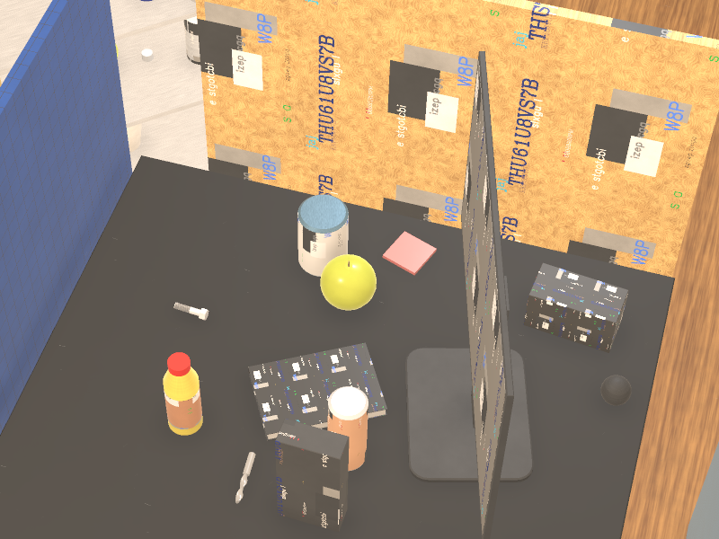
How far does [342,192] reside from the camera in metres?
2.950

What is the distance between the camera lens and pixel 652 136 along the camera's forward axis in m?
2.626

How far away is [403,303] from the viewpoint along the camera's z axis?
2378 millimetres

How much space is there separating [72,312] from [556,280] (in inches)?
27.77

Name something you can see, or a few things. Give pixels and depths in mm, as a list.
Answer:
- monitor (449, 367): 2295 mm
- box (312, 474): 2044 mm

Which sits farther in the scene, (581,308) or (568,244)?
(568,244)

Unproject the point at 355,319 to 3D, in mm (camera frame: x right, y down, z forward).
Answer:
(-6, 73, 2358)

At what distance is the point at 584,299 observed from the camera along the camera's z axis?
2.297 meters

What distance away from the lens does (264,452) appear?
221.2 cm

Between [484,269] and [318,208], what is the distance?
429 millimetres

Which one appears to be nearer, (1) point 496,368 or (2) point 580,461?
(1) point 496,368

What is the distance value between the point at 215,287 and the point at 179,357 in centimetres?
27.0

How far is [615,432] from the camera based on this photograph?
224.4 centimetres

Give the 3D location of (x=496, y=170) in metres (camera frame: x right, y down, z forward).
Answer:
(0.237, -0.172, 2.790)

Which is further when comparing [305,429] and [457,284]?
[457,284]

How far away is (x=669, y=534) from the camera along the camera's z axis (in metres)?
2.933

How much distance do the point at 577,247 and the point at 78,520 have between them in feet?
3.704

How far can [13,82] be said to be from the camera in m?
2.066
